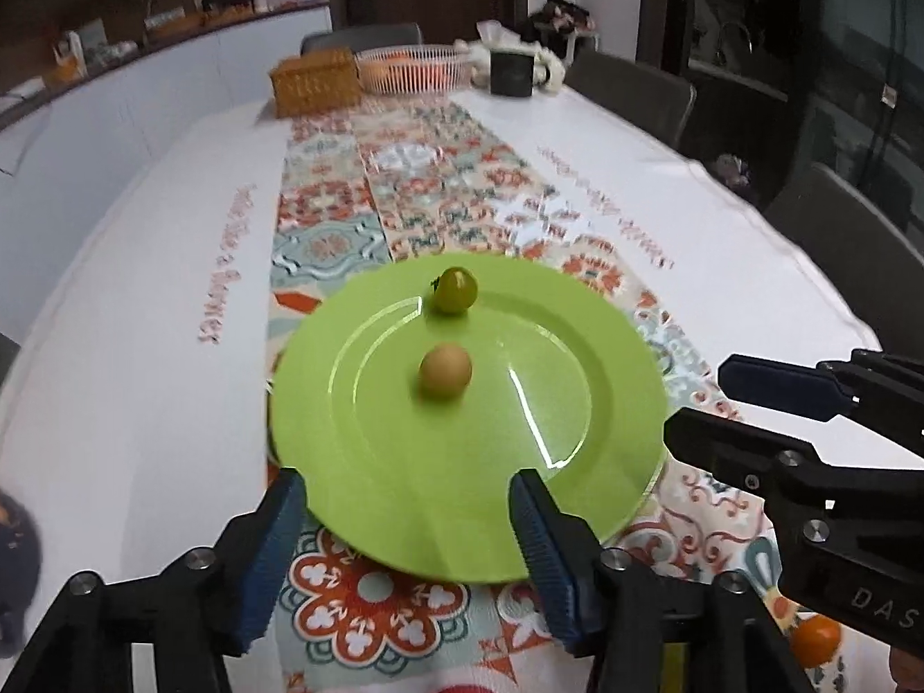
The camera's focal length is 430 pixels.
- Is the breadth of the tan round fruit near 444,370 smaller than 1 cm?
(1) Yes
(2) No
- (2)
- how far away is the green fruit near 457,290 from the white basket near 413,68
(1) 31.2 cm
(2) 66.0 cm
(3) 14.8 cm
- (2)
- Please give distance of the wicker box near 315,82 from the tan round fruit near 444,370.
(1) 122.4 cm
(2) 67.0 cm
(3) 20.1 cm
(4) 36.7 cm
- (2)
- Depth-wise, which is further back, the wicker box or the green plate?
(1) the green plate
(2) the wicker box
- (2)
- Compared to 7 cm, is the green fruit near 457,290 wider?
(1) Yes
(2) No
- (2)
